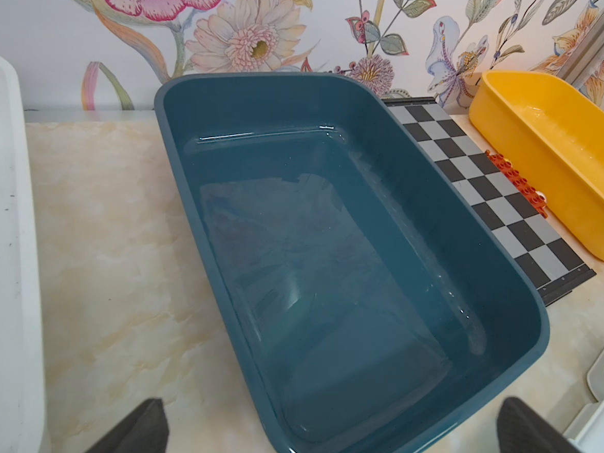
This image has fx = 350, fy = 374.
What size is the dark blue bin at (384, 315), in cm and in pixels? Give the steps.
Actual size ~ 34.9 cm
Edge pixels: (191, 75), (449, 430)
Size in the image = sqrt((449 - 191)**2 + (430 - 75)**2) = 439 px
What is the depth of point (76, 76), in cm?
36.9
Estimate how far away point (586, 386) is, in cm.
34.0
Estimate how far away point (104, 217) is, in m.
0.302
